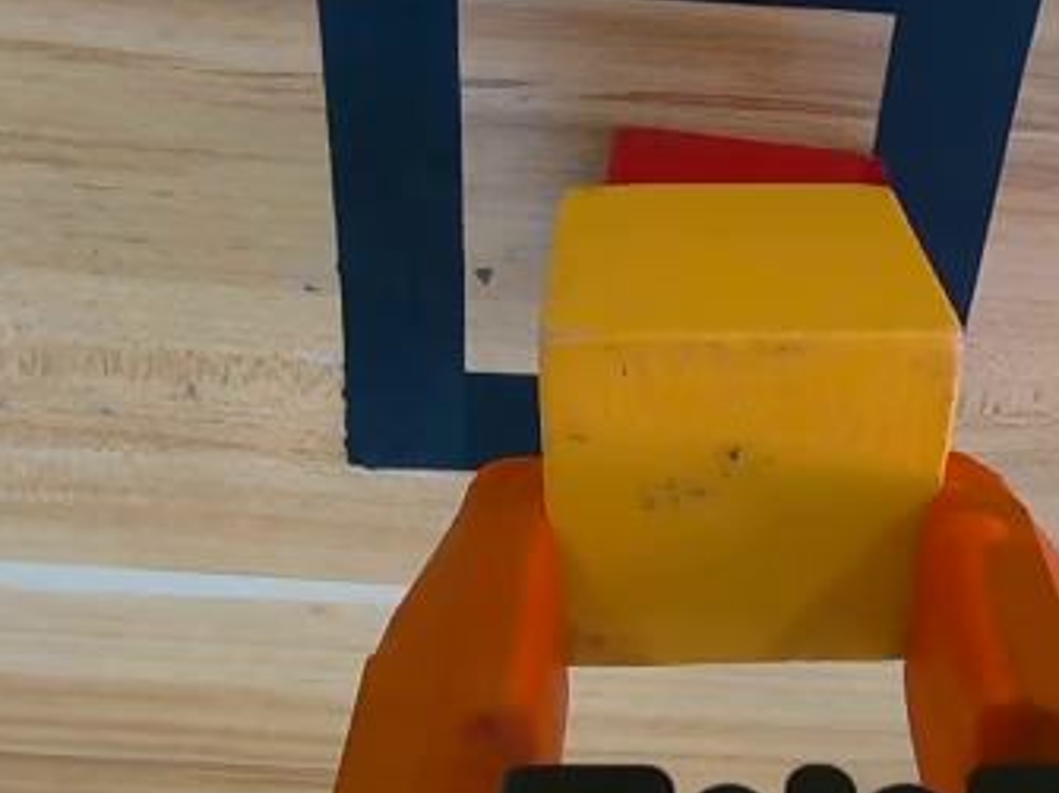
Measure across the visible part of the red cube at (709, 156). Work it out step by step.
Actual span ≈ 4.0 cm
Edge pixels: (608, 156), (874, 156)
Apparent span = 874 − 608 = 266 px
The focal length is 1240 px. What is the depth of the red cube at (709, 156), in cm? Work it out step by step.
Depth = focal length × actual span / apparent span = 1240 × 4.0 / 266 = 18.6 cm
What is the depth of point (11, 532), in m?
0.22
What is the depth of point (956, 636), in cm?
11.5
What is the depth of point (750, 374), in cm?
11.9
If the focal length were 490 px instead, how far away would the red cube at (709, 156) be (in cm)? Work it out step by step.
Depth = focal length × actual span / apparent span = 490 × 4.0 / 266 = 7.4 cm
